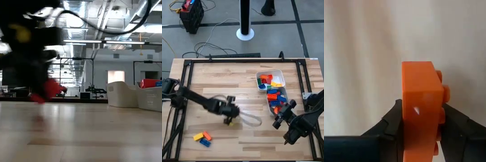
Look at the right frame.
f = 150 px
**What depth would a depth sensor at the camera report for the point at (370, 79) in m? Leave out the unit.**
0.149

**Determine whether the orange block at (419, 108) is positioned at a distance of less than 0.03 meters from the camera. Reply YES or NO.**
NO

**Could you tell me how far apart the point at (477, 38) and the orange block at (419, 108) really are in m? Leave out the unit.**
0.083

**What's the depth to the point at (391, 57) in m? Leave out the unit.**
0.142

